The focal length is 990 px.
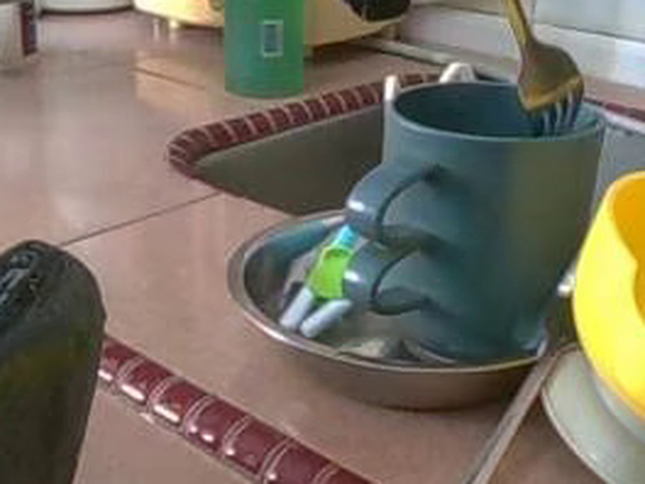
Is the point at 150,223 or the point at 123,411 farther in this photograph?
the point at 150,223

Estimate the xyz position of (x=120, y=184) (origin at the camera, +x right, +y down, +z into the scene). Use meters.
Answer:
(-0.112, -0.032, 0.551)

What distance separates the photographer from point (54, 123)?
2.149 feet

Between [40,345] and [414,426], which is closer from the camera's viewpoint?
[40,345]

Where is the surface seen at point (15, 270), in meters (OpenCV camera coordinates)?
(-0.028, 0.003, 0.090)

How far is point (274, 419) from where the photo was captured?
0.341m

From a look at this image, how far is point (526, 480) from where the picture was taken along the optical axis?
1.024 ft

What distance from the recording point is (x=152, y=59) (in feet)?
2.706

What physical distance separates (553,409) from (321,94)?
46.8 centimetres

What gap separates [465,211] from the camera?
0.336 m

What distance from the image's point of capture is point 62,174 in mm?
565

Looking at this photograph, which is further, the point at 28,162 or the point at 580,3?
the point at 580,3

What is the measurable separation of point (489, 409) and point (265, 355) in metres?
0.089

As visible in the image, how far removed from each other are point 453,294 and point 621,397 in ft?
0.295

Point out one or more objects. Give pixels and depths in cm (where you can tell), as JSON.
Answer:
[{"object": "metal fork", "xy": [519, 8]}, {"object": "shallow metal bowl", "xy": [311, 353], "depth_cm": 33.4}, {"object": "blue-grey mug", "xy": [458, 231], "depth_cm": 33.9}]

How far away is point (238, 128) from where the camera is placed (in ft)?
2.198

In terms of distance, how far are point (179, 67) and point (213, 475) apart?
1.711ft

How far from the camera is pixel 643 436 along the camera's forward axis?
0.916 feet
